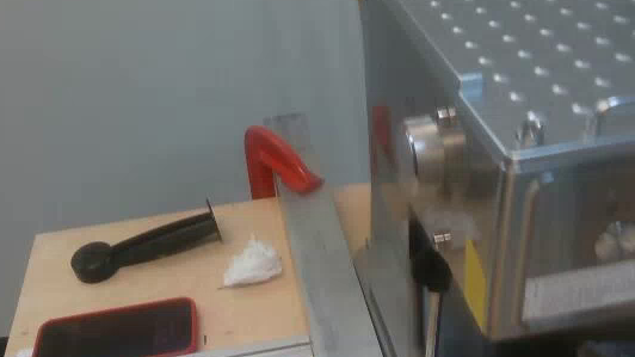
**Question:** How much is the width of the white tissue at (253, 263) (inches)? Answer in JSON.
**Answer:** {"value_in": 2.0}

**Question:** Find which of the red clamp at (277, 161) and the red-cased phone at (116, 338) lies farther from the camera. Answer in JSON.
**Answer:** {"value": "red clamp"}

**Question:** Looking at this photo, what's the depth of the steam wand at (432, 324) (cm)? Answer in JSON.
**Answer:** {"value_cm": 46.0}

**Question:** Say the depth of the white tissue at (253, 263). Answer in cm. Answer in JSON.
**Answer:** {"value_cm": 70.8}

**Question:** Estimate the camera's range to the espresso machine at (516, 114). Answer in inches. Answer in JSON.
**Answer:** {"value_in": 11.3}

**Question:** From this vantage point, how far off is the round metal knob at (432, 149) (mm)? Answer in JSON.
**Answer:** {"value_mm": 341}

